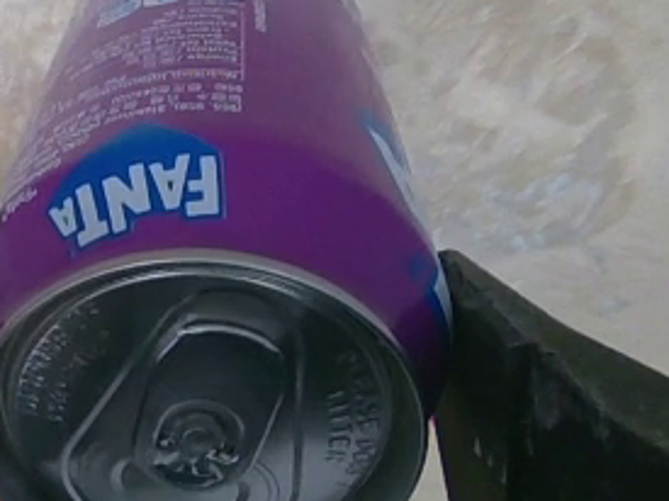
Measure the spot at (x=519, y=139) to the purple Fanta can at (x=200, y=205), straight line. Give it in metres.

Somewhere around 0.180 m.

Compute the depth of the purple Fanta can at (x=200, y=205) in camera coordinates. Give it in metres.

0.107 m, roughly.

What is the distance between the camera and the spot at (x=519, y=139)? Give it in metres.

0.272 m, roughly.

Camera-to-spot at (x=373, y=331) range? Give it in metres.

Depth: 0.108 m.

